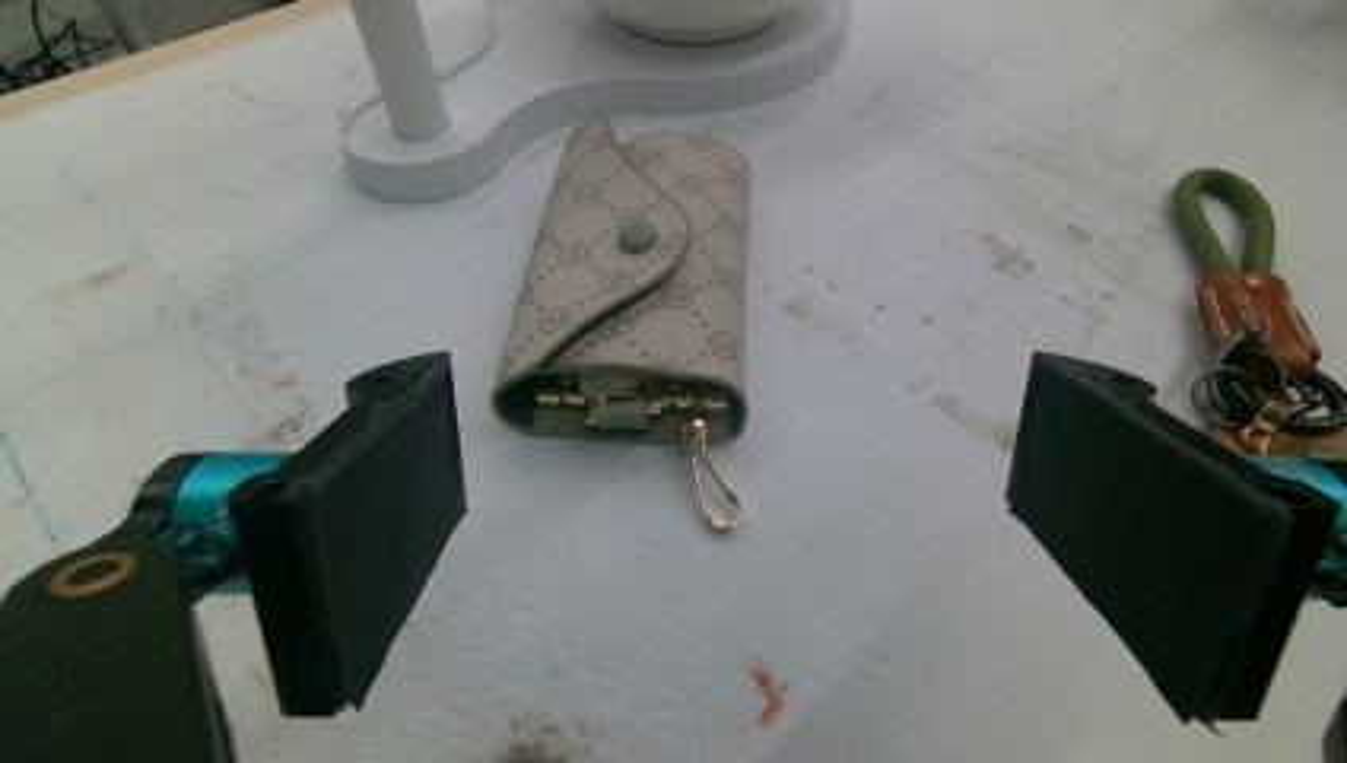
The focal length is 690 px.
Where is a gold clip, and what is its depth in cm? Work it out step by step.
Position in the image: (722, 519)
Endpoints: (685, 425), (731, 530)
Apparent size = √((731 - 685)² + (530 - 425)²) = 115 px
Actual size ≈ 2.8 cm
Distance = focal length · actual size / apparent size = 690 · 2.8 / 115 = 16.8 cm
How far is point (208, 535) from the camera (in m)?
0.07
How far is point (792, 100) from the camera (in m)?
0.28
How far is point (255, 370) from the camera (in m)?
0.19
